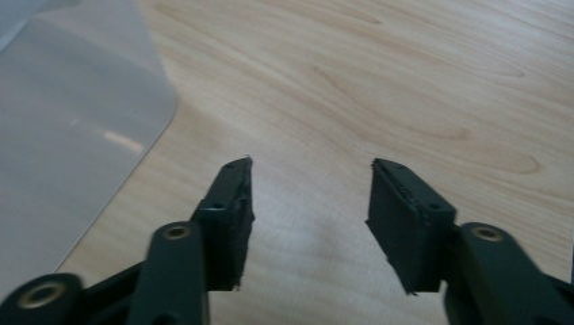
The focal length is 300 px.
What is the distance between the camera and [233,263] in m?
0.075

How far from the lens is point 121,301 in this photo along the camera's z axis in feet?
0.200

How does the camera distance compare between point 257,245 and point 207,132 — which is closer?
point 257,245

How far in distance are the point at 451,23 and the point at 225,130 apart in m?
0.174

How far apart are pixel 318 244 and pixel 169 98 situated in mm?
116

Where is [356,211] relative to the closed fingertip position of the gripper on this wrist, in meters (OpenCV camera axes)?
(0.027, 0.019, 0.037)

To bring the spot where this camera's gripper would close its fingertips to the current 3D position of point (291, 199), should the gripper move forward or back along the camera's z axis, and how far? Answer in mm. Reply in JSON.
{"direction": "forward", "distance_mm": 38}

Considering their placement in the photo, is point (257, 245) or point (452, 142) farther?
point (452, 142)

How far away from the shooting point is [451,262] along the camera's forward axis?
0.070 meters

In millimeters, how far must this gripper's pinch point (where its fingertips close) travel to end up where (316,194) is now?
41

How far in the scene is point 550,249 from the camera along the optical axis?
0.147m

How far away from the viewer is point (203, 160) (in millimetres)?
156

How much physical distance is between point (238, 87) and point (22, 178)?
4.75 inches

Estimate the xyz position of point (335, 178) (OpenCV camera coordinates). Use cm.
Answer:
(2.6, 0.8, 15.6)

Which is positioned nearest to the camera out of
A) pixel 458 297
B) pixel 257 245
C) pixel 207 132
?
pixel 458 297

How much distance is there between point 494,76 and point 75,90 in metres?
0.257

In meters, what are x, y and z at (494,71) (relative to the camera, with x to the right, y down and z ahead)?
(0.135, -0.059, 0.189)

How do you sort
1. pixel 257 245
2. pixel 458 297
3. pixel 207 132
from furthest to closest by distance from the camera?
1. pixel 207 132
2. pixel 257 245
3. pixel 458 297

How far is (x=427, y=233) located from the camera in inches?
2.77

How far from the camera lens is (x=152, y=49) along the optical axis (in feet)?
0.600

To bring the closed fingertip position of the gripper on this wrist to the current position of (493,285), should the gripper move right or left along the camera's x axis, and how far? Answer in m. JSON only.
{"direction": "right", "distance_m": 0.028}

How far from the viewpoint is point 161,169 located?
0.502 ft

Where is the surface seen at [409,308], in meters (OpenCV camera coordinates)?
(0.056, 0.066, 0.133)

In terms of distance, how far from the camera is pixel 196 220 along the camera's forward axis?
2.84 inches

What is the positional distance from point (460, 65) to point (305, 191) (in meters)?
0.135

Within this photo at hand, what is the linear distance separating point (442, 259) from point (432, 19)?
0.629 feet
